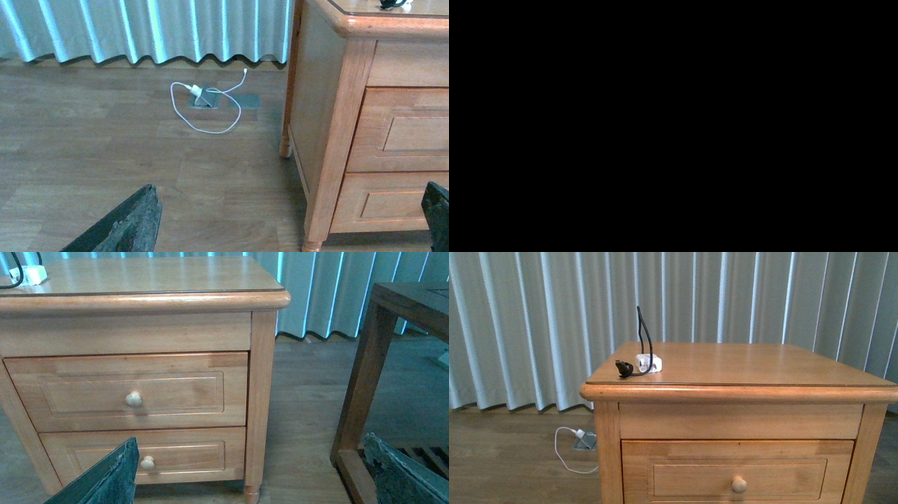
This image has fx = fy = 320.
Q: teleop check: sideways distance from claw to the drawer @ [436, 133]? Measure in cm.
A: That's 25.8cm right.
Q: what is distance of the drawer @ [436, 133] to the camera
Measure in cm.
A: Close to 46.7cm.
